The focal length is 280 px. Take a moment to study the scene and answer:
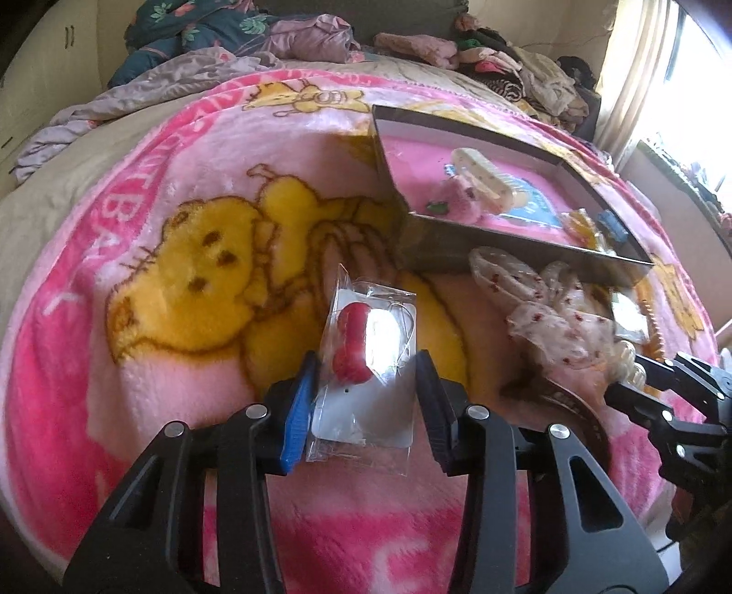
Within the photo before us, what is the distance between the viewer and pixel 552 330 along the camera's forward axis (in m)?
0.106

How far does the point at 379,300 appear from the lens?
13.3cm

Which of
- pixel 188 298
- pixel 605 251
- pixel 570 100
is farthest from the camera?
pixel 570 100

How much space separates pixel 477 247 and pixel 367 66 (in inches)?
42.66

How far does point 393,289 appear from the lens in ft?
0.457

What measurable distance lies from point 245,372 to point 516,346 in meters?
0.149

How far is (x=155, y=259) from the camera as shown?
150 millimetres

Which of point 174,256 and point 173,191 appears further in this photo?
point 173,191

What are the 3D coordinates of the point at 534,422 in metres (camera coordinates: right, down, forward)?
(0.094, 0.073, 0.124)

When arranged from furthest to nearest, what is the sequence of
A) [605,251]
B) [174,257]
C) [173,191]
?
[605,251] > [173,191] > [174,257]

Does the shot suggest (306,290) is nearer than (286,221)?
Yes

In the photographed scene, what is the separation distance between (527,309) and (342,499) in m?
0.120

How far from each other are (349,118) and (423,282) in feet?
0.918

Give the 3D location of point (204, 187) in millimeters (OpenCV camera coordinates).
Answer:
(-132, -86, 193)

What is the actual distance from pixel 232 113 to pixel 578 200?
509mm

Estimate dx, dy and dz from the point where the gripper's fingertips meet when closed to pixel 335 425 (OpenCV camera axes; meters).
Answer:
(-0.011, 0.016, -0.032)

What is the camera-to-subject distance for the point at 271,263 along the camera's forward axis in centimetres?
15.4

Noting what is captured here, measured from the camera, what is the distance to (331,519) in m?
0.085

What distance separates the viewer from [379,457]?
0.329 feet

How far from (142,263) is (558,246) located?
10.76 inches

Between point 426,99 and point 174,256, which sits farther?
point 426,99

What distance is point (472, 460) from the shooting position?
0.207 ft

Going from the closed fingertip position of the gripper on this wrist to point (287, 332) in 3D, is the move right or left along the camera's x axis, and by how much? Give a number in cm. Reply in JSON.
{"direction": "left", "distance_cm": 3.7}

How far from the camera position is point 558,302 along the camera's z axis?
0.143m

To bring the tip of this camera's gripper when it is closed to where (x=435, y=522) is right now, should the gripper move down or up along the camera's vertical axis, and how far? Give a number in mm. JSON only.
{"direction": "down", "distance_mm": 67}

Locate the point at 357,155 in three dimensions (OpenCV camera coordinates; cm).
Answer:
(-0.7, -13.4, 25.5)

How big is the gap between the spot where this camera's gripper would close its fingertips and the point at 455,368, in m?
0.047
